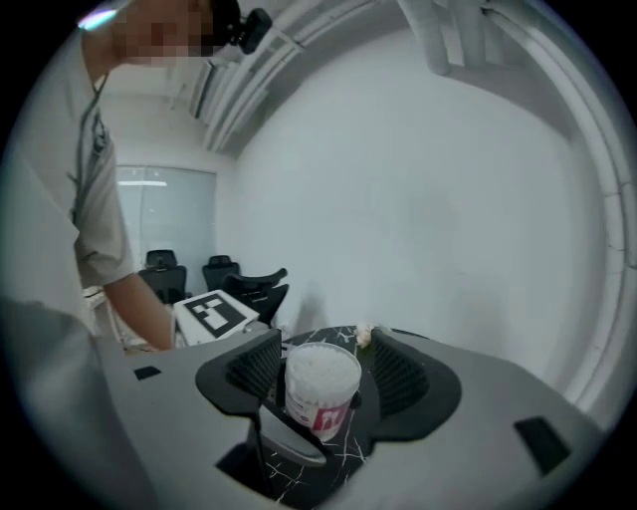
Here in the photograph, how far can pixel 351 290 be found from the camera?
0.828 m

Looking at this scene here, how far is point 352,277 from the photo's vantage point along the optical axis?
819 mm

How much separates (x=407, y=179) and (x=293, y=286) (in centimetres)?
105.2

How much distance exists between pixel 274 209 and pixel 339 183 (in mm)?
719

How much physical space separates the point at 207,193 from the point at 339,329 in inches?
96.71

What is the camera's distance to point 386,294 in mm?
690

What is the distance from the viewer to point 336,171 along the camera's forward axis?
83.1cm

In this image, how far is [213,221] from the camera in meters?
1.930

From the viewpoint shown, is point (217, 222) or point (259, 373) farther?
point (217, 222)

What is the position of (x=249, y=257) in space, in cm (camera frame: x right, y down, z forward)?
(-89.0, 1.7, 174.7)

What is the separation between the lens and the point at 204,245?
1866mm

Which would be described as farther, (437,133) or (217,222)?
(217,222)

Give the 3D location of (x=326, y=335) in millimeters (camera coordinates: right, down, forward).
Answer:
(25, 379, 672)

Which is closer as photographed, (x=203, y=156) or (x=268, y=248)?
(x=268, y=248)

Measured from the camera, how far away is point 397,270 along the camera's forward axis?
0.650 metres

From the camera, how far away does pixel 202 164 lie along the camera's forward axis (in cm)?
167.6

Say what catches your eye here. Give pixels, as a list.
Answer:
- container (321, 393)

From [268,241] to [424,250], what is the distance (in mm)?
1275
